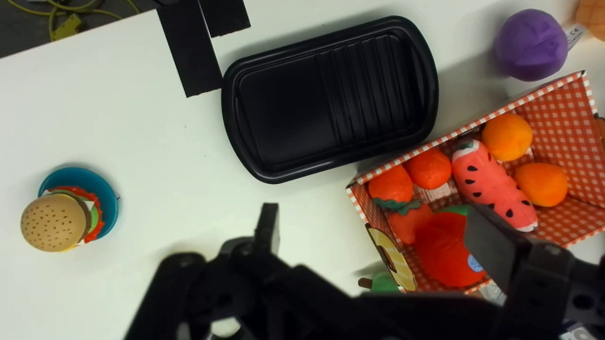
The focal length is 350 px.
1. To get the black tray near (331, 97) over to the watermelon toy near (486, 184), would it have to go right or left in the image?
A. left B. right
B.
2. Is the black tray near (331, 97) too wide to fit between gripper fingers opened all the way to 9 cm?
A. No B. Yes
B.
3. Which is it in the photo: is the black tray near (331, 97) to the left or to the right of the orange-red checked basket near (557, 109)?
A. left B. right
A.
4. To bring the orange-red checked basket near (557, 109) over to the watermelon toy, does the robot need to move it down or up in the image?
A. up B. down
B.
